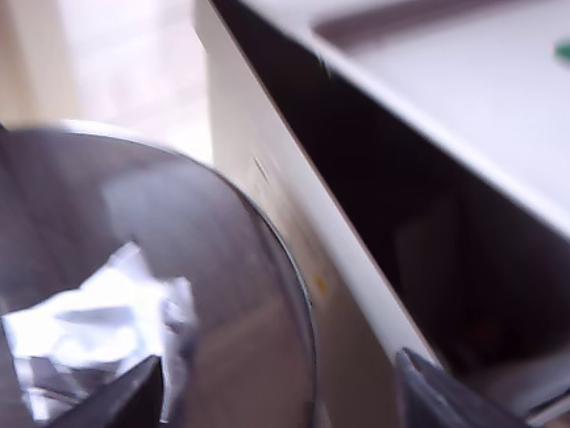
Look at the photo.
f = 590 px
1. Compute the depth of point x=84, y=134 in camera coordinates.
About 0.330 m.
2. From point x=473, y=67, how far is point x=0, y=362?
That's roughly 0.311 m.
3. Which sits in front relative to the camera, point x=19, y=216 or point x=0, y=362?
Point x=0, y=362 is closer.
4. Can you tell how far point x=473, y=67 is from the camera?
Approximately 0.377 m.
5. Distance from camera to point x=108, y=256: does it exceed 0.2 m? Reply YES or NO.
YES
6. Let me know the depth of point x=262, y=106.
It's 0.340 m away.
7. I'd like the distance from the camera to point x=325, y=9.
The camera is 0.380 m from point x=325, y=9.
